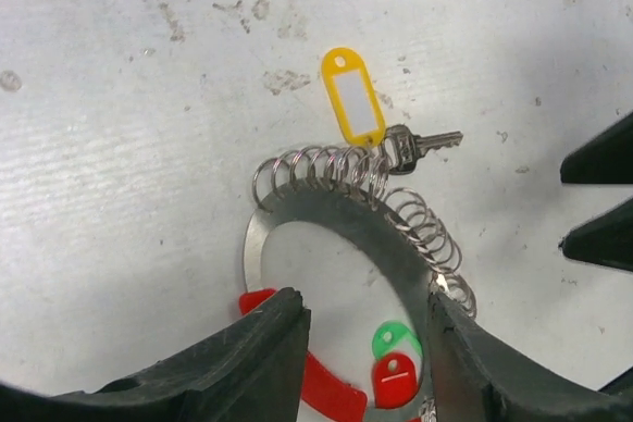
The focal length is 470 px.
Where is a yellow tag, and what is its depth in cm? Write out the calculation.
Location: (346, 76)
Edges: (335, 49), (369, 145)
Apparent size = sqrt((369 - 335)^2 + (145 - 49)^2) = 102 px
True size: about 4.7 cm
Depth = focal length * true size / apparent size = 470 * 4.7 / 102 = 21.7 cm
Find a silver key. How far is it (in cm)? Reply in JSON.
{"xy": [412, 146], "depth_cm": 24.2}
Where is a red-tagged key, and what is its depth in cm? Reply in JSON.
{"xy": [394, 369], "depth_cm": 23.4}
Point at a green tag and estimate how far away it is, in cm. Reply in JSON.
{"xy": [394, 331], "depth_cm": 23.6}
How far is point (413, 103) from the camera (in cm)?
24.3
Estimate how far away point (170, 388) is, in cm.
7.0
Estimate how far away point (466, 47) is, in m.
0.259
